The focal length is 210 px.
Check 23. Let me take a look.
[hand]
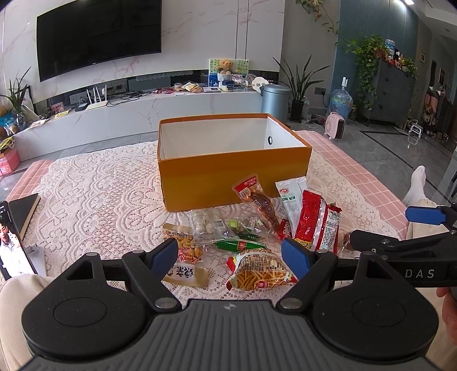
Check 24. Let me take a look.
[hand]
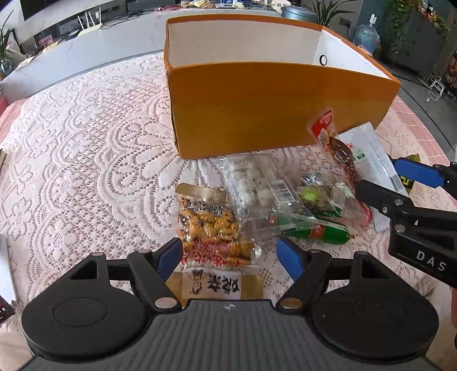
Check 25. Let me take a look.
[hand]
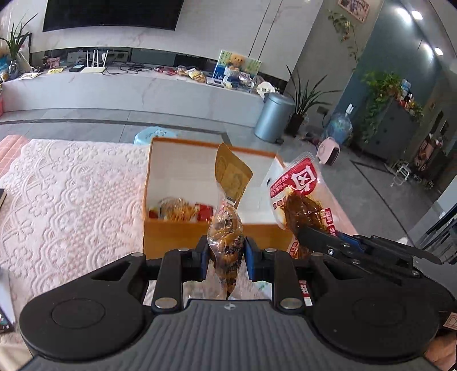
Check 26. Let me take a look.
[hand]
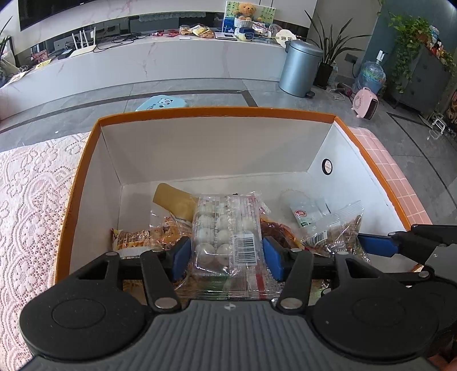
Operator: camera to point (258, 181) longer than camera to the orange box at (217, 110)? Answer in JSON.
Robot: {"estimate": true}
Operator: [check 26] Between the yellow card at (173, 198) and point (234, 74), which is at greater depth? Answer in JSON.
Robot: {"estimate": "point (234, 74)"}
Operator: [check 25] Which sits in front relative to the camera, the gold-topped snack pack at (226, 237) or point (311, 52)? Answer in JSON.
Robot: {"estimate": "gold-topped snack pack at (226, 237)"}
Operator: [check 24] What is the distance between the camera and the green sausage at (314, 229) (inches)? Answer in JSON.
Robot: {"estimate_in": 7.0}
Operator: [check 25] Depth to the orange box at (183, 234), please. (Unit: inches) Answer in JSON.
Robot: {"estimate_in": 11.3}
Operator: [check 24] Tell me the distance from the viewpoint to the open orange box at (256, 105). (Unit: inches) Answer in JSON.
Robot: {"estimate_in": 7.4}
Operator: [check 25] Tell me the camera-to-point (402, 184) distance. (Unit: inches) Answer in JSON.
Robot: {"estimate_in": 100.0}
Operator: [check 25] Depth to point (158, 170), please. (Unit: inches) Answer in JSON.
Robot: {"estimate_in": 17.7}
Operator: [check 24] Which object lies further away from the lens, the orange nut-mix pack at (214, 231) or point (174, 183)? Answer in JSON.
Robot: {"estimate": "point (174, 183)"}
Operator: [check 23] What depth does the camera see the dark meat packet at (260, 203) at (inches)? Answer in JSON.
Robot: {"estimate_in": 14.3}
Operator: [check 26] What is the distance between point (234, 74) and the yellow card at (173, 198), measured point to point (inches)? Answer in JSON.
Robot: {"estimate_in": 57.4}
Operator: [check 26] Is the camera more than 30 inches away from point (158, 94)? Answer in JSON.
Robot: {"estimate": true}
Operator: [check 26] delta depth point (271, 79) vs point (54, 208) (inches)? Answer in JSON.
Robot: {"estimate_in": 48.1}
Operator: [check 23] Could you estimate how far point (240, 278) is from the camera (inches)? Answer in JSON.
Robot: {"estimate_in": 9.8}
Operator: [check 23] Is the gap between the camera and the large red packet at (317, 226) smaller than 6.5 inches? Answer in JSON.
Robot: {"estimate": false}
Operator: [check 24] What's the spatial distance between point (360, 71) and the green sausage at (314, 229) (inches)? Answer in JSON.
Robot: {"estimate_in": 10.7}
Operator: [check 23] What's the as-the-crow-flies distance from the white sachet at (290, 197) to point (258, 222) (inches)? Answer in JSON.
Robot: {"estimate_in": 4.2}
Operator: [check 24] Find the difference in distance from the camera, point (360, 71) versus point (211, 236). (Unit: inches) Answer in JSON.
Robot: {"estimate_in": 3.4}
